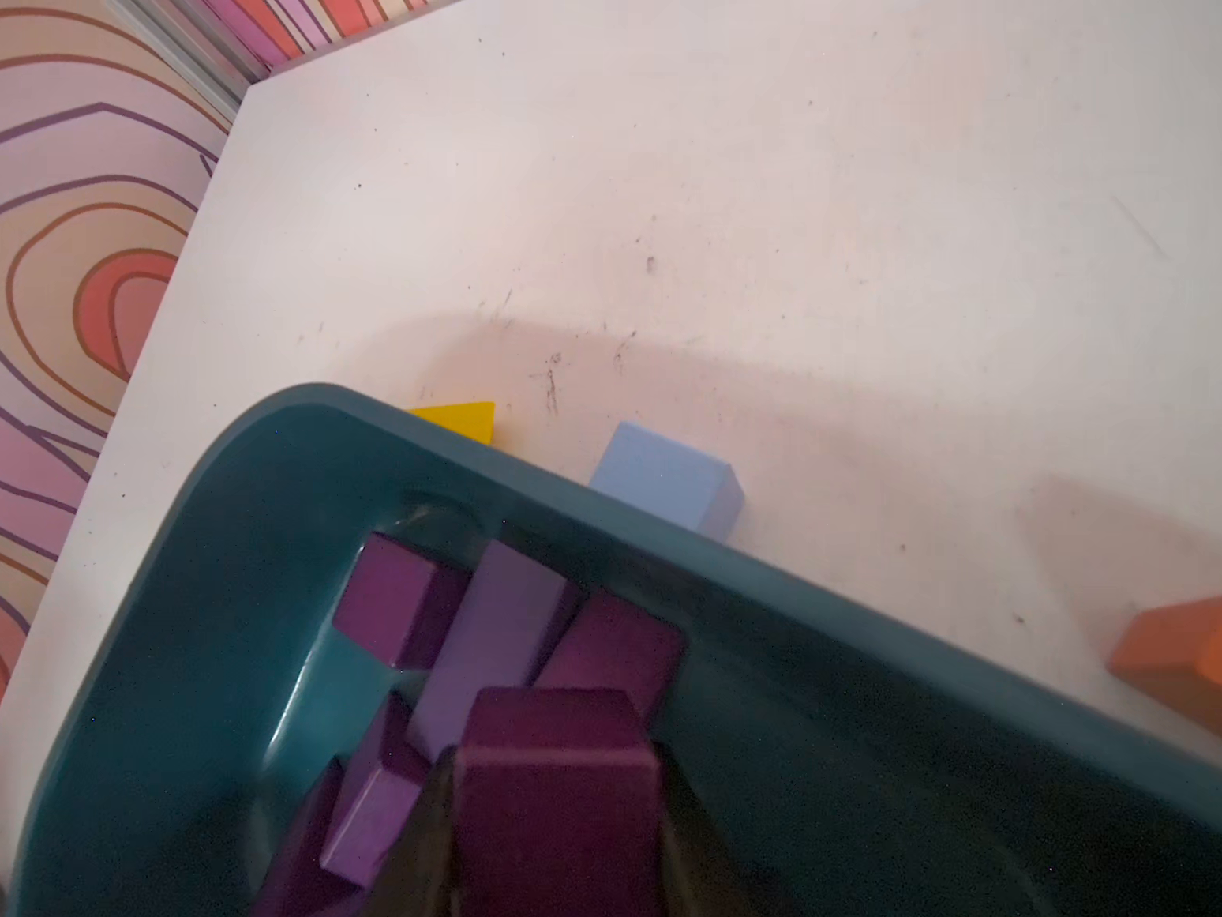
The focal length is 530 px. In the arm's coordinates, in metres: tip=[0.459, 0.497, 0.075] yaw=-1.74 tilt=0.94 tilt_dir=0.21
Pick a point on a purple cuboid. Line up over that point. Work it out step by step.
Purple cuboid: pixel (559, 778)
Where the gripper would land: (652, 752)
Offset right in the picture ≈ 0.013 m, ignoring height (the point only appears left of the landing spot because of the viewpoint)
Offset up in the picture ≈ 0.002 m
Picture right, in the arm's axes = (cos(yaw), sin(yaw)) = (cos(-1.74), sin(-1.74)) = (-0.168, -0.986)
Picture up, in the arm's axes = (-sin(yaw), cos(yaw)) = (0.986, -0.168)
Move = offset right · picture right + offset up · picture up = 0.013 · (-0.168, -0.986) + 0.002 · (0.986, -0.168) = (0.000, -0.013) m
Target = tip + move = (0.459, 0.497) + (0.000, -0.013) = (0.459, 0.484) m
Length of the move = √(0.000² + (-0.013)²) = 0.013 m
Lined up to begin with (within 0.02 m)? 0.013 < 0.02, so yes
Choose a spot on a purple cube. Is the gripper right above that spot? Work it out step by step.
Purple cube: pixel (616, 649)
Where the gripper would land: (652, 752)
Offset right in the picture ≈ -0.004 m
Offset up in the picture ≈ 0.024 m
Picture right, in the arm's axes = (cos(yaw), sin(yaw)) = (cos(-1.74), sin(-1.74)) = (-0.168, -0.986)
Picture up, in the arm's axes = (-sin(yaw), cos(yaw)) = (0.986, -0.168)
Move = offset right · picture right + offset up · picture up = -0.004 · (-0.168, -0.986) + 0.024 · (0.986, -0.168) = (0.024, 0.000) m
Target = tip + move = (0.459, 0.497) + (0.024, 0.000) = (0.483, 0.497) m
Length of the move = √(0.024² + 0.000²) = 0.024 m
Lined up (within 0.02 m)? 0.024 ≥ 0.02, so no
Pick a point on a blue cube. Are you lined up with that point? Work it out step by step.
Blue cube: pixel (654, 471)
Where the gripper would land: (652, 752)
Offset right in the picture ≈ 0.014 m
Offset up in the picture ≈ 0.062 m
Picture right, in the arm's axes = (cos(yaw), sin(yaw)) = (cos(-1.74), sin(-1.74)) = (-0.168, -0.986)
Picture up, in the arm's axes = (-sin(yaw), cos(yaw)) = (0.986, -0.168)
Move = offset right · picture right + offset up · picture up = 0.014 · (-0.168, -0.986) + 0.062 · (0.986, -0.168) = (0.059, -0.024) m
Target = tip + move = (0.459, 0.497) + (0.059, -0.024) = (0.518, 0.473) m
Length of the move = √(0.059² + (-0.024)²) = 0.064 m
Lined up (within 0.02 m)? 0.064 ≥ 0.02, so no
